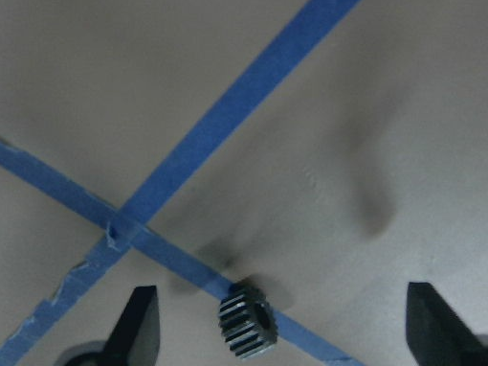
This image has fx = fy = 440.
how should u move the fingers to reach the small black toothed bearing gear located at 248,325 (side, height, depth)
left 0.5 inches, down 0.1 inches and back 0.6 inches
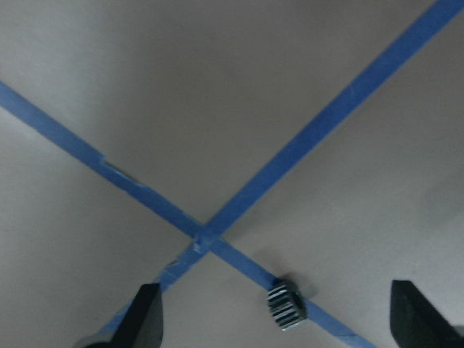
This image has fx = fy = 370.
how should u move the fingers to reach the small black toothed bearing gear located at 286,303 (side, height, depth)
right 0.3 inches, down 0.8 inches and forward 1.0 inches
